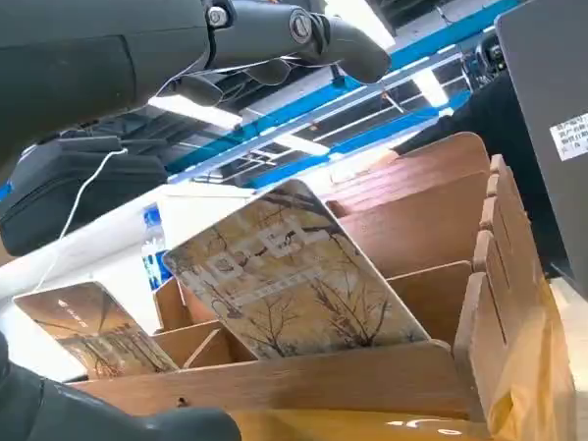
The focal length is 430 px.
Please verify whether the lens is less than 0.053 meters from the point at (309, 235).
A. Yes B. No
B
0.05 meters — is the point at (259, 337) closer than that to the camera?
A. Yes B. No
B
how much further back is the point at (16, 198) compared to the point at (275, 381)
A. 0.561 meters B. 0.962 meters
A
